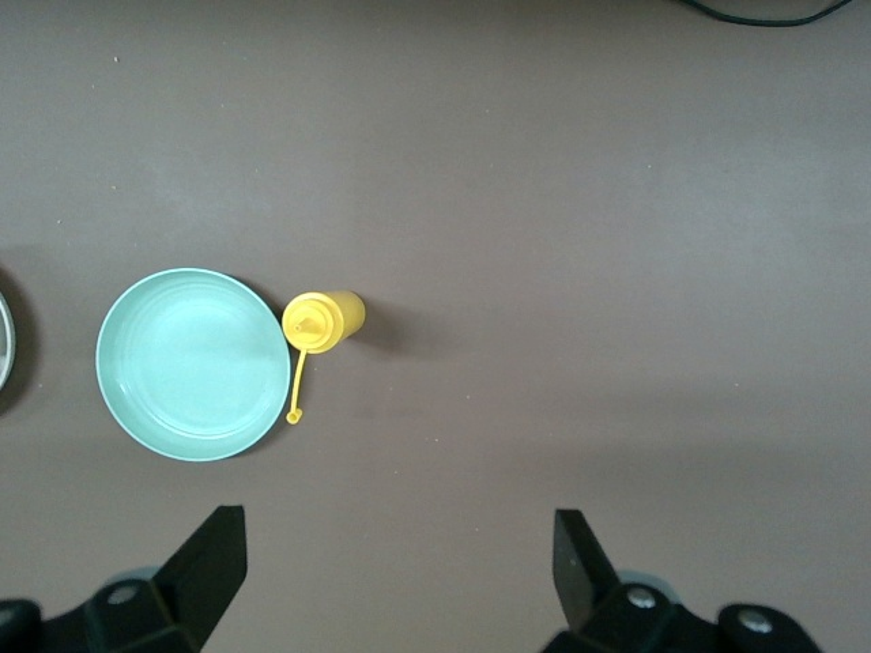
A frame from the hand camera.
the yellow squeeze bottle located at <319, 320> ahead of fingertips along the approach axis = 23.8 cm.
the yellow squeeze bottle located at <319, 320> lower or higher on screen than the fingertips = Higher.
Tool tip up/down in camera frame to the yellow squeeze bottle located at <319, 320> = Up.
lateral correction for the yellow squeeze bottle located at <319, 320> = 7.7 cm to the left.
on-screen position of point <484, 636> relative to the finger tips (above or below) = Below.
